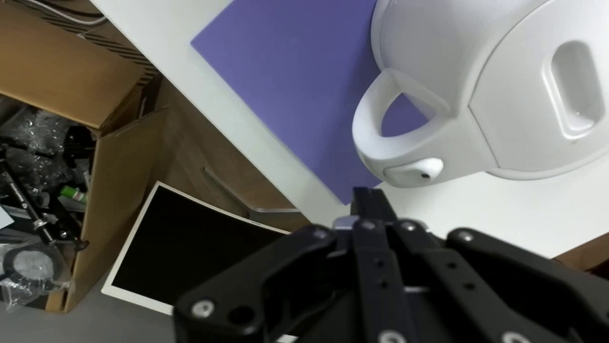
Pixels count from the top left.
Query: does the camera sit more than 22 cm from the spot at pixel 321,84
Result: Yes.
Query: In three-dimensional space, how far apart are the spot at pixel 341,317 and the spot at pixel 369,299, in centimeters?
Result: 1.0
Query: How far is the spot at pixel 389,68 from me, looking through this camera, in centimeters?
Result: 30.4
